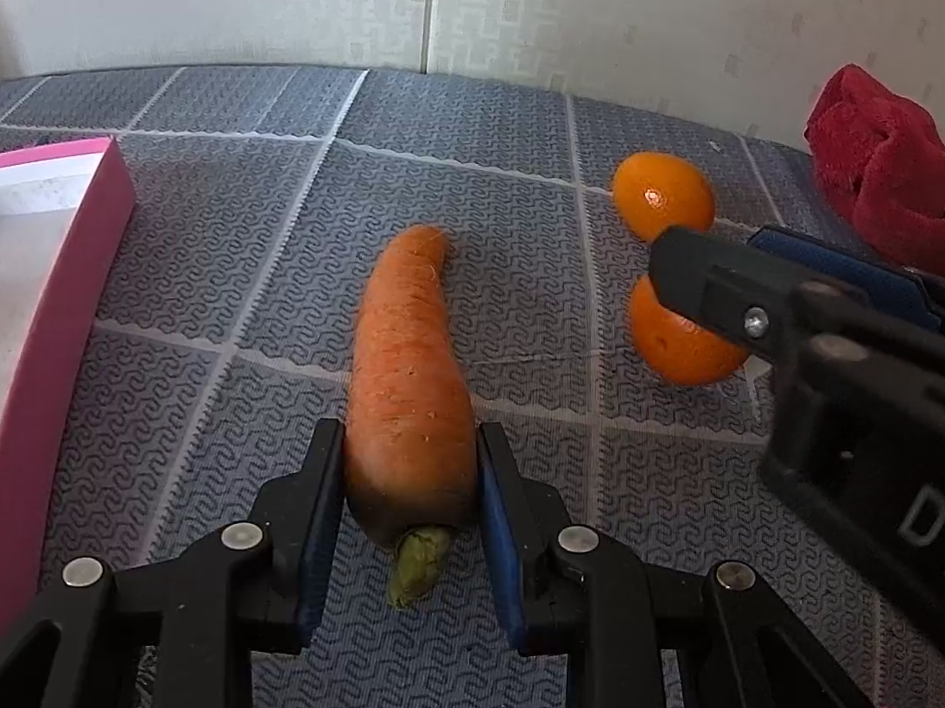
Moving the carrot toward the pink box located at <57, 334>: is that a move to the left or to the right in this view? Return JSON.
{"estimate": "left"}
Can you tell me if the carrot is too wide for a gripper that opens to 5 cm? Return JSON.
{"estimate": false}
